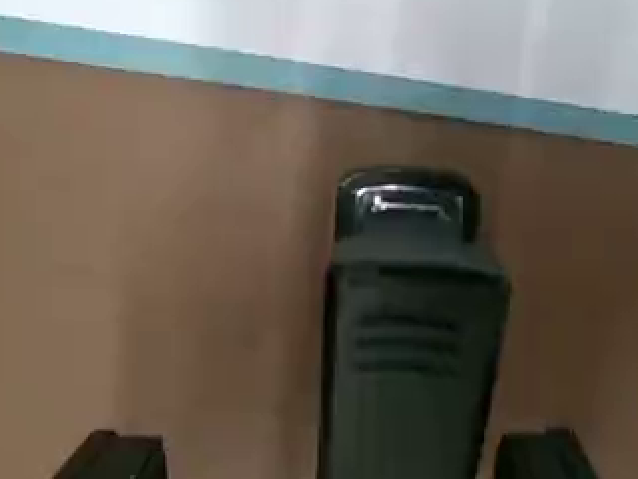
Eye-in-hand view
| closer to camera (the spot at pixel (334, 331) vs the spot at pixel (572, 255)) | the spot at pixel (334, 331) |
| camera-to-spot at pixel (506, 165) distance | 21.1 cm |
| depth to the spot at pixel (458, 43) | 20.4 cm |
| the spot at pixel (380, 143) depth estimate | 21.3 cm |
